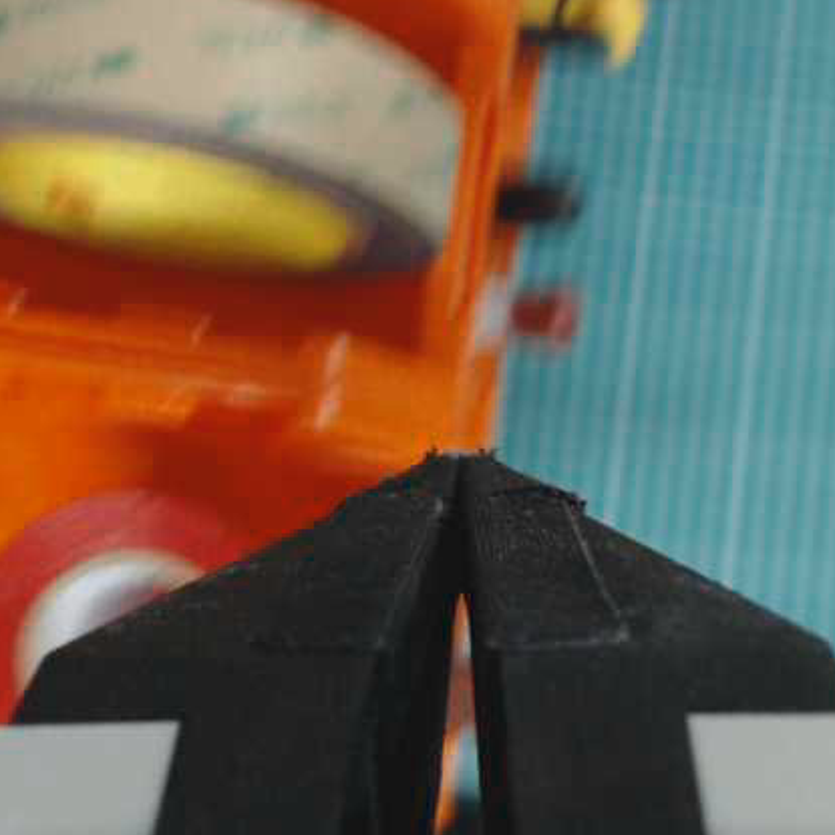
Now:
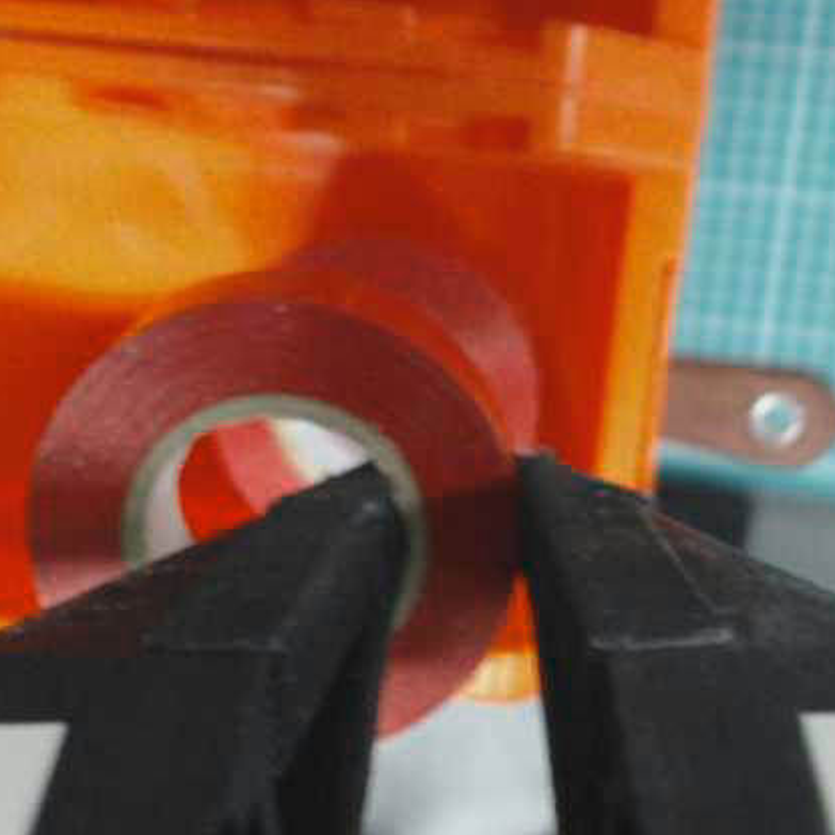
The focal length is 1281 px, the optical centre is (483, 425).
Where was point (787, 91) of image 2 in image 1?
[604, 458]
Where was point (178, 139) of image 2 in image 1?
[15, 440]
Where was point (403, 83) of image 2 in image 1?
[190, 370]
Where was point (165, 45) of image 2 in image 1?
out of view
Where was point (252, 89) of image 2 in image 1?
[62, 370]
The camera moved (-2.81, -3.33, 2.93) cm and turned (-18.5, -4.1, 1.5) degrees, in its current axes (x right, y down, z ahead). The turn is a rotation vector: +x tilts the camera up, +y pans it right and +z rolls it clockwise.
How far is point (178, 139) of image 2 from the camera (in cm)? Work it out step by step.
Match in image 1: (15, 440)
Lens distortion: small
Corrected for the turn = (15, 440) rotated by (18.5, 4.1, -1.5) degrees = (92, 29)
Parallax in y = 29 - 139 = -110 px
Pixels from centre = 29 - 425 = -396 px
Depth = (focal length * move down - pixels from centre * move ahead) / parallax = (1281 * (-3.33) - (-396) * 2.93) / (-110) = (-4265.73 - (-1160.28)) / (-110) = -3105.45 / (-110) = 28.2 cm
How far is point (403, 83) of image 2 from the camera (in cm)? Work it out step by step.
Match in image 1: (190, 370)
Lens distortion: small
Corrected for the turn = (190, 370) rotated by (18.5, 4.1, -1.5) degrees = (262, -55)
Parallax in x = 262 - 403 = -141 px
Pixels from centre = 262 - 483 = -221 px
Depth = (focal length * move right - pixels from centre * move ahead) / parallax = (1281 * (-2.81) - (-221) * 2.93) / (-141) = (-3599.61 - (-647.53)) / (-141) = -2952.08 / (-141) = 20.9 cm
